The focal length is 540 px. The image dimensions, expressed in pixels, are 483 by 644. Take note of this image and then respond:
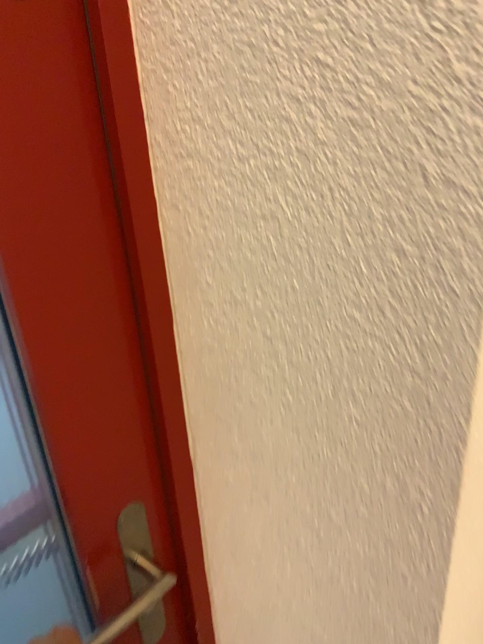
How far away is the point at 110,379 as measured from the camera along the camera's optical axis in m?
0.55

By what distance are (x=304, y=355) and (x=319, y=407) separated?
0.05 meters

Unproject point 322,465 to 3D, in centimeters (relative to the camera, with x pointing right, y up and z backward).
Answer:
(7, -13, -47)

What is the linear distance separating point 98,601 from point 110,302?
13.3 inches

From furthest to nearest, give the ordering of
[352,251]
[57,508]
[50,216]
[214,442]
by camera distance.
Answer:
1. [214,442]
2. [57,508]
3. [50,216]
4. [352,251]

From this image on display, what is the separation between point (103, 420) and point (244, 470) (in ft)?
0.51

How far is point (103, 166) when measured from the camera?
1.60 ft

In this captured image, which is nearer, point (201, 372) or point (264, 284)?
point (264, 284)

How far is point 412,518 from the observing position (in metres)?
0.41

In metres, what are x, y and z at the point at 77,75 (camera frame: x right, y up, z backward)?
(-0.13, 0.20, -0.44)

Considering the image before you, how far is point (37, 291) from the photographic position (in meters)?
0.46

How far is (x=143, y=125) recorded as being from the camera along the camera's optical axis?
1.56 ft

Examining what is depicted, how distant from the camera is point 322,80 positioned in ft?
1.12

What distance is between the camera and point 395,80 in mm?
311

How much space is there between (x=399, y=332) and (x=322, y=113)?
0.50 ft

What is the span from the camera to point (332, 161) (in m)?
0.36

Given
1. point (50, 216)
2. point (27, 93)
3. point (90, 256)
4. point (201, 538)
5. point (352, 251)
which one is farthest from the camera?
point (201, 538)

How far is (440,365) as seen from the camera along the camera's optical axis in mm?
354

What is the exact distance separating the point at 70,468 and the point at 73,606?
19 cm

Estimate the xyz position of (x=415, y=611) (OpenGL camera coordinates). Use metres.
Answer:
(0.14, -0.24, -0.45)

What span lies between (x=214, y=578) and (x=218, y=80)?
23.3 inches

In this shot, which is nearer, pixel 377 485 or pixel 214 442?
pixel 377 485

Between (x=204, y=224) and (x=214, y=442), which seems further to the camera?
(x=214, y=442)
